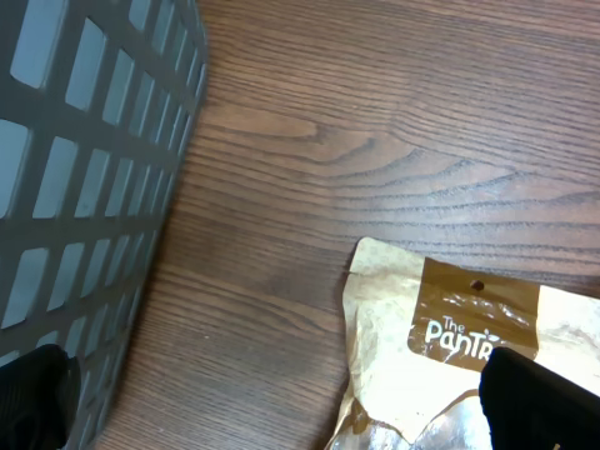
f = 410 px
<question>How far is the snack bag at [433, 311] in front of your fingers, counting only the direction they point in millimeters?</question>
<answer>124</answer>
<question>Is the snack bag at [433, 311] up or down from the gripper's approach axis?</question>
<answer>down</answer>
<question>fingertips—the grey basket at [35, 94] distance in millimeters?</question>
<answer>96</answer>
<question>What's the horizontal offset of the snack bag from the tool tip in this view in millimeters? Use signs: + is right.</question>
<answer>100</answer>
